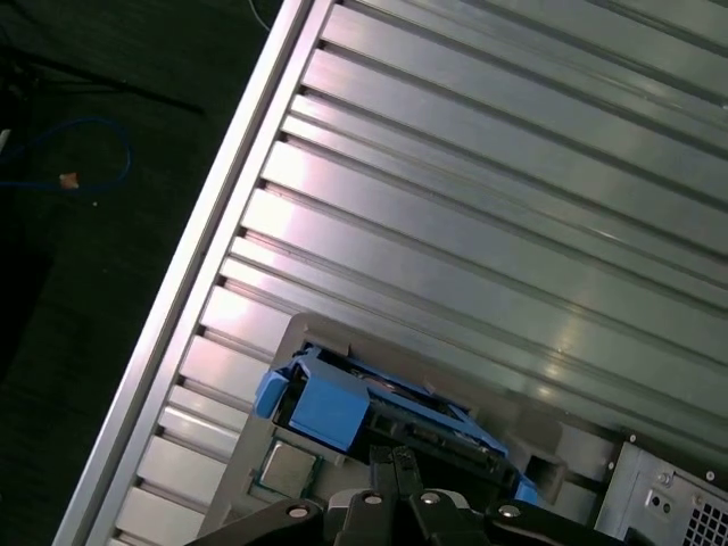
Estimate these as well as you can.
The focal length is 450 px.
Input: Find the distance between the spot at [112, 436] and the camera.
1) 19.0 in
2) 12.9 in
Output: 2) 12.9 in
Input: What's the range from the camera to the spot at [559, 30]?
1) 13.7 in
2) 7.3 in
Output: 1) 13.7 in
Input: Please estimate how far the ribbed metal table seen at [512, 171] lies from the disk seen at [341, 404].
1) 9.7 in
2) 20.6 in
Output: 1) 9.7 in
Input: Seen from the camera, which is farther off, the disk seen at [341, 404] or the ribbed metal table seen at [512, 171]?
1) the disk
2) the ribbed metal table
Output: 2) the ribbed metal table
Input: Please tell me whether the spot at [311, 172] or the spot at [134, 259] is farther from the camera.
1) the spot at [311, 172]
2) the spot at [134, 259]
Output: 2) the spot at [134, 259]
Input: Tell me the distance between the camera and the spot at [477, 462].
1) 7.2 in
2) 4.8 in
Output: 1) 7.2 in
